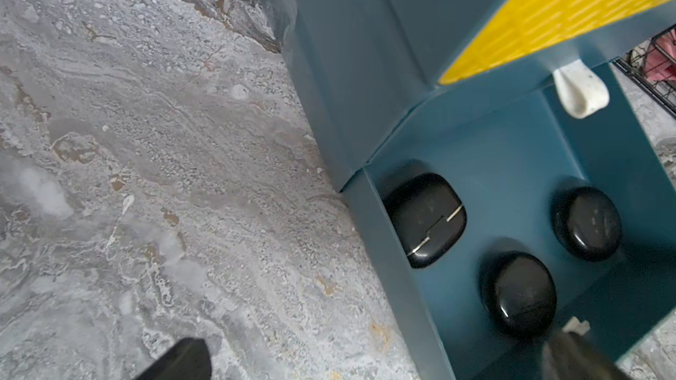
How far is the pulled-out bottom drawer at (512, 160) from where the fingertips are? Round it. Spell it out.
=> Twenty centimetres
